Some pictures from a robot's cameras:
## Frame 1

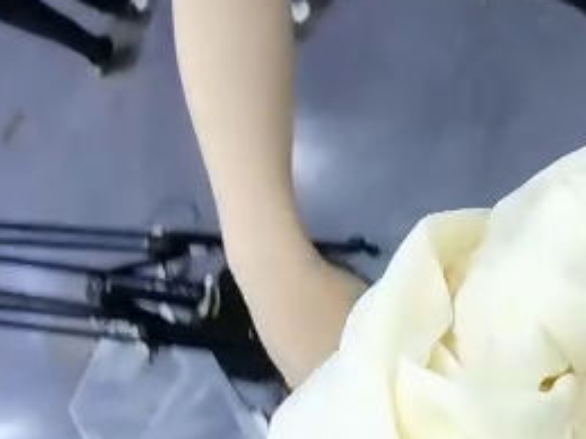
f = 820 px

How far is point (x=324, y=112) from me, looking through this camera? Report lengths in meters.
2.22 meters
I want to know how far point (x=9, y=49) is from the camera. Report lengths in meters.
3.59 meters
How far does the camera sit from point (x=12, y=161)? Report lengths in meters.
3.38 meters
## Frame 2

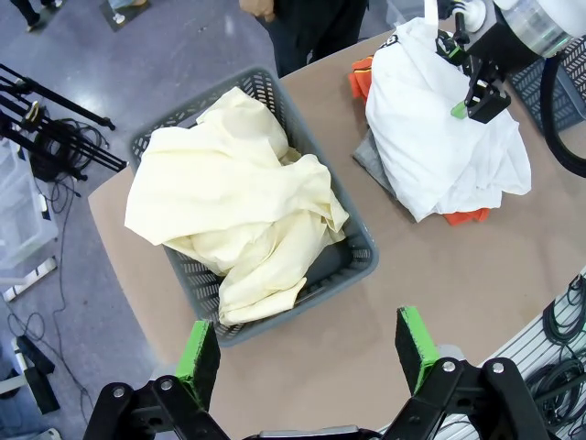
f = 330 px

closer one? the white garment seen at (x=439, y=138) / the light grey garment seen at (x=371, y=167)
The white garment
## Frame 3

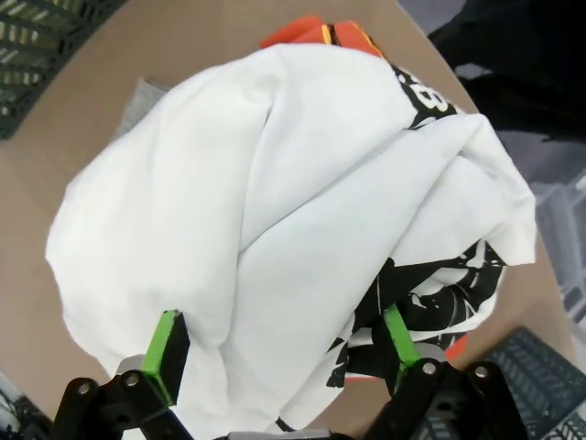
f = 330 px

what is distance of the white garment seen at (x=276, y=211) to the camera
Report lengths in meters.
0.12 meters
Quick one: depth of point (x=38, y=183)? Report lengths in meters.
0.23 meters
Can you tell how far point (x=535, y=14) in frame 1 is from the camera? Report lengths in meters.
1.82 meters
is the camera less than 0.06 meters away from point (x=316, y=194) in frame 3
Nope
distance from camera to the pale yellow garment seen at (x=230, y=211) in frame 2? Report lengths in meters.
0.34 meters
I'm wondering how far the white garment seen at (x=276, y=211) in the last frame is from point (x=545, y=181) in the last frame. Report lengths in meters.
1.51 meters
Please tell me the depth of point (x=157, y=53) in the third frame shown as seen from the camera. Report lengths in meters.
0.21 meters
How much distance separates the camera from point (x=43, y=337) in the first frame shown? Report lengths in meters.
3.00 meters
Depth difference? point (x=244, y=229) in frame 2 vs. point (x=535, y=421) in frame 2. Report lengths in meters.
0.30 meters
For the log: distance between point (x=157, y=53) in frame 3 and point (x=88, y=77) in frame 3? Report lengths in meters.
0.06 meters
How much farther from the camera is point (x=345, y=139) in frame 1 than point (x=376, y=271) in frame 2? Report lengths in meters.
1.66 meters
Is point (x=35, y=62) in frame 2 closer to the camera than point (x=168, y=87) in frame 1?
Yep
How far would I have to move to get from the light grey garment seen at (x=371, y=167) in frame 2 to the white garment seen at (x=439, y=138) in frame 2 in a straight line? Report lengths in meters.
0.12 meters
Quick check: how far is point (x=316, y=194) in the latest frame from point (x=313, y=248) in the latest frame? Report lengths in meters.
0.02 meters
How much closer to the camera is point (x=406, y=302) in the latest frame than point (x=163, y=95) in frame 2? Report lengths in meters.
1.36 meters
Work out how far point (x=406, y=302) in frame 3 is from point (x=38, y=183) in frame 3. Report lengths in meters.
0.29 meters
